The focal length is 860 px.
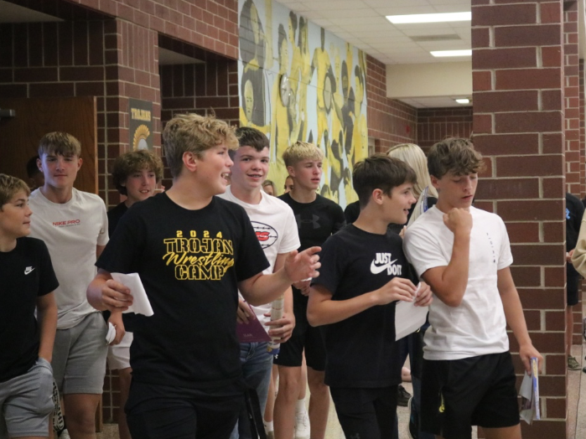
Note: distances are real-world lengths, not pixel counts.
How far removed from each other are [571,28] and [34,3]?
5485 mm

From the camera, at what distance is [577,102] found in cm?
916

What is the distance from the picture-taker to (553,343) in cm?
473

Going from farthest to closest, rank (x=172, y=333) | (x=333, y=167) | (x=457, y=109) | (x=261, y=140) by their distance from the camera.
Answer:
(x=457, y=109), (x=333, y=167), (x=261, y=140), (x=172, y=333)

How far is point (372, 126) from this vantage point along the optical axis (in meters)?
14.5

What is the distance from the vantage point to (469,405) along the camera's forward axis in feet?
11.0

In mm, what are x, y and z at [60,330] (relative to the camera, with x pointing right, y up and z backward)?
(-1164, -557, -4302)

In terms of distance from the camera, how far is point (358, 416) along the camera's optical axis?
3254mm

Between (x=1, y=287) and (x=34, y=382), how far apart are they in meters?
0.42

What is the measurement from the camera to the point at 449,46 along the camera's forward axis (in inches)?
527

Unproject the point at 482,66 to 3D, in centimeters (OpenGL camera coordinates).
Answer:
(106, 85, -477)

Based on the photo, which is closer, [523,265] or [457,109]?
[523,265]

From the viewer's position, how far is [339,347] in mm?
3309

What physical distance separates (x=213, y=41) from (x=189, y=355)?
5657 mm

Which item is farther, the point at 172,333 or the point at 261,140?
the point at 261,140

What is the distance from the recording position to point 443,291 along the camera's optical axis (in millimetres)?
3255

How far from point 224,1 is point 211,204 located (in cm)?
575

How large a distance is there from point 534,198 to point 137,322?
2.73 meters

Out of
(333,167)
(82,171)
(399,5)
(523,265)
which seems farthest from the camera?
(333,167)

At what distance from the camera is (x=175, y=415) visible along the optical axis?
267 centimetres

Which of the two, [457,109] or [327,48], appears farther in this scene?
[457,109]

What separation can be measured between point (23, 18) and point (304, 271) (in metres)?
4.35

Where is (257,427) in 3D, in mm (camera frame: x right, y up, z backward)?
(-124, -732, -3009)
